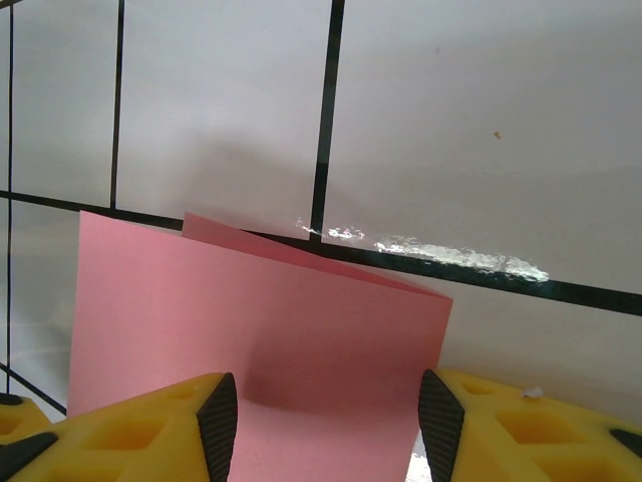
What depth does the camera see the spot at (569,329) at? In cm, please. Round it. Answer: It's about 8 cm away.
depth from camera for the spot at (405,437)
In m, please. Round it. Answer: Around 0.10 m.
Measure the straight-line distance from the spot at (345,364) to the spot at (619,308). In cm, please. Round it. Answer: Close to 6 cm.
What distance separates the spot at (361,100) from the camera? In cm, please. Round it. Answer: Approximately 10 cm.
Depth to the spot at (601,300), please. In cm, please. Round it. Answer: 8 cm.
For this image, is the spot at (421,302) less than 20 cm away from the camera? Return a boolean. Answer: True
